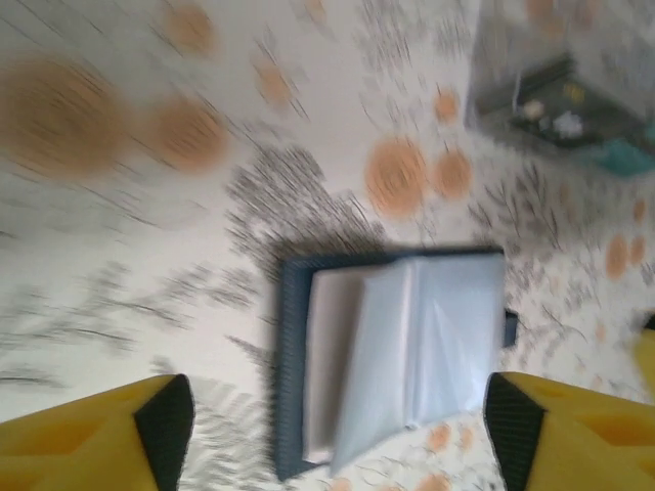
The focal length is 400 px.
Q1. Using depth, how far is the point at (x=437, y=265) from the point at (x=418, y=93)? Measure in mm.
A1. 92 millimeters or so.

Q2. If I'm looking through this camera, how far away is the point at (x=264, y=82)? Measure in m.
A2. The camera is 0.166 meters from the point at (x=264, y=82).

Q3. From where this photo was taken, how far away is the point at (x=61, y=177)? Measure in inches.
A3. The point at (x=61, y=177) sits about 5.2 inches away.

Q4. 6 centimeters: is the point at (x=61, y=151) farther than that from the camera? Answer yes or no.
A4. Yes

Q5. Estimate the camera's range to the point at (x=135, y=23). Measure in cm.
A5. Roughly 14.0 centimeters.

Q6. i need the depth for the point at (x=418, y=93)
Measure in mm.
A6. The camera is 210 millimeters from the point at (x=418, y=93).

